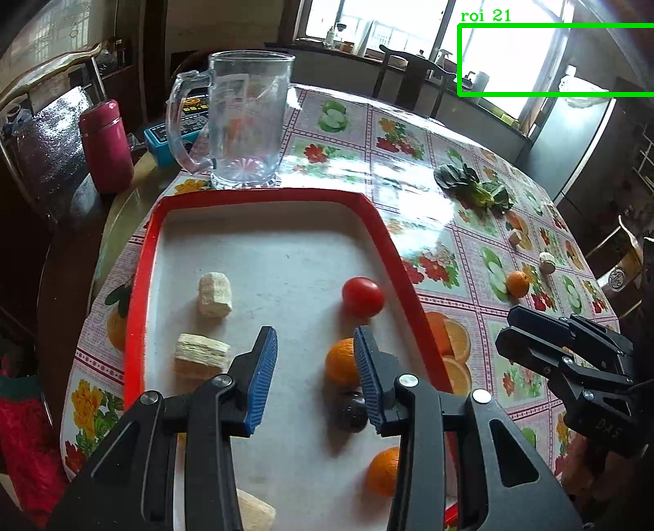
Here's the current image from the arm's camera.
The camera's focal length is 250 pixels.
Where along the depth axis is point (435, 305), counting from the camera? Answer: 221 millimeters
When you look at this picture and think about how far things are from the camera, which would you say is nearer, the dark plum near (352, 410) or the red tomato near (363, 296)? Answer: the dark plum
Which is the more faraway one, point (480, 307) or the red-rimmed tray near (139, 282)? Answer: point (480, 307)
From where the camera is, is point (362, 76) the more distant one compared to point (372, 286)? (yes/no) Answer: yes
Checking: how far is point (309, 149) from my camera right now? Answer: 333 millimeters
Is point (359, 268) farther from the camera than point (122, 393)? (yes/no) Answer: yes
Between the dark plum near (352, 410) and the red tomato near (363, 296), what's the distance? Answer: 80 millimeters
